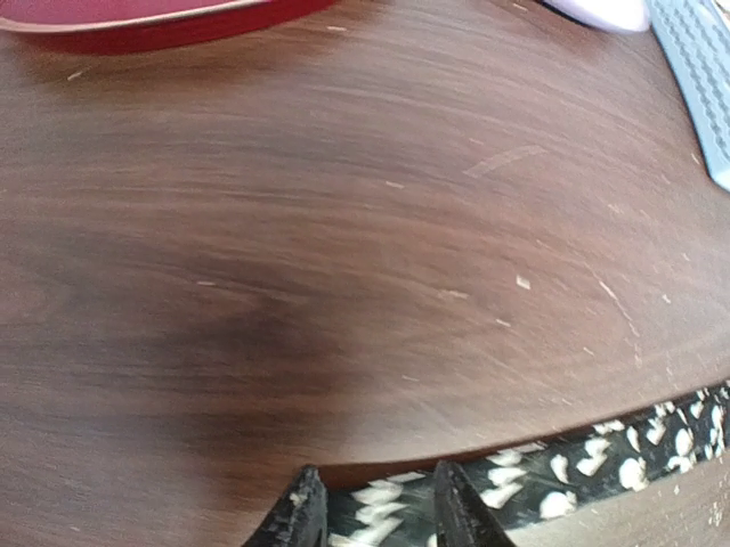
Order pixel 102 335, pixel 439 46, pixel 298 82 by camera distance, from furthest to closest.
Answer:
pixel 439 46
pixel 298 82
pixel 102 335

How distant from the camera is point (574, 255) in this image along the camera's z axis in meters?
0.17

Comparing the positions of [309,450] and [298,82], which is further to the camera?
[298,82]

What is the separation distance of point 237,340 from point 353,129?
0.320 feet

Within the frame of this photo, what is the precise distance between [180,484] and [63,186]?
0.12 m

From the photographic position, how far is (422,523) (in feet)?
0.39

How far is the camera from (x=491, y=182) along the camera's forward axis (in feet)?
0.55

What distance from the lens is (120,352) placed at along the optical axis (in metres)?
0.12

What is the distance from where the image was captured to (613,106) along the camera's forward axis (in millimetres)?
213

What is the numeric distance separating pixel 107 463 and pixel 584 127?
29.2cm

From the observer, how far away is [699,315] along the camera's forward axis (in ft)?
0.67

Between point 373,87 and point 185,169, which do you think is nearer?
point 185,169

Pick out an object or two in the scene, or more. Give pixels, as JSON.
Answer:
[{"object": "flat tie", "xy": [616, 456]}]

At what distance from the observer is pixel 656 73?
0.25m

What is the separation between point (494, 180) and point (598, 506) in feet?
0.59

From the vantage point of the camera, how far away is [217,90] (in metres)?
0.14

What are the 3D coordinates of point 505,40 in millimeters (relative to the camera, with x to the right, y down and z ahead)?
(80, -150, 193)

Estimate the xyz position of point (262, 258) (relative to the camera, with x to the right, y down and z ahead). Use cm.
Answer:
(-4.1, -1.0, 13.5)
